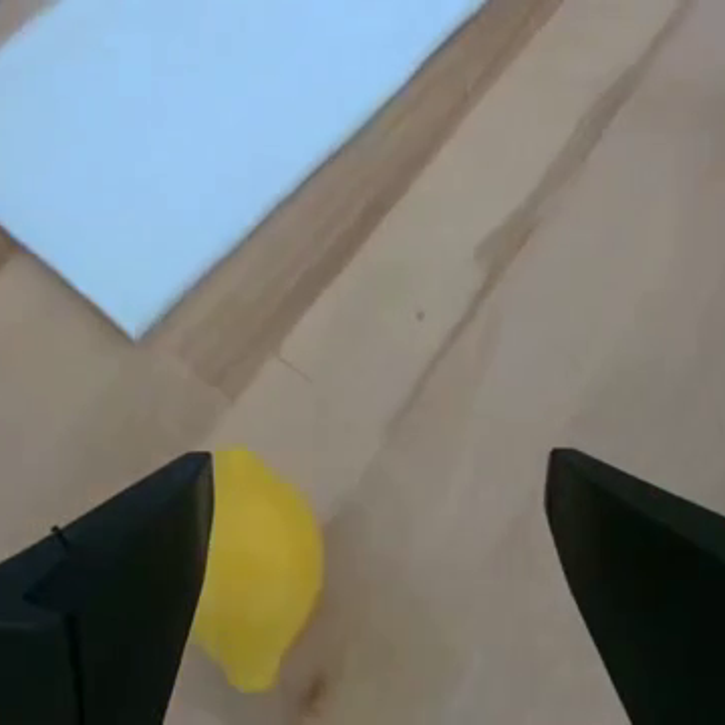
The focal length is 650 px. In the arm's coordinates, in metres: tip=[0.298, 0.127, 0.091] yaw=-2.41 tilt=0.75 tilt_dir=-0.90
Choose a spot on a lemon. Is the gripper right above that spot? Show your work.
Lemon: pixel (254, 568)
Where the gripper would land: (333, 549)
Error right in the picture ≈ -0.023 m
Error up in the picture ≈ -0.009 m
Picture right, in the arm's axes = (cos(yaw), sin(yaw)) = (cos(-2.41), sin(-2.41)) = (-0.744, -0.668)
Picture up, in the arm's axes = (-sin(yaw), cos(yaw)) = (0.668, -0.744)
Move = error right * picture right + error up * picture up = -0.023 * (-0.744, -0.668) + (-0.009) * (0.668, -0.744) = (0.011, 0.022) m
Target = tip + move = (0.298, 0.127) + (0.011, 0.022) = (0.309, 0.149) m
Distance to move = sqrt(0.011^2 + 0.022^2) = 0.025 m
Lined up (within 0.02 m)? 0.025 >= 0.02, so no
